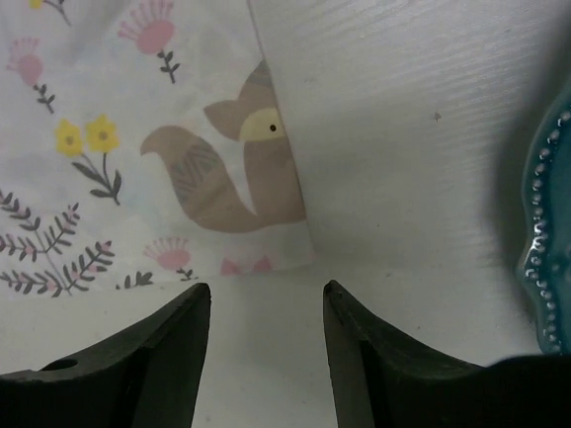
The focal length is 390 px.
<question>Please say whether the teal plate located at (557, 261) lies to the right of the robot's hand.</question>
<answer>Yes.</answer>
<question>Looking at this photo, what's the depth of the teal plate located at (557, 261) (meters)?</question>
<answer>About 0.121 m.</answer>
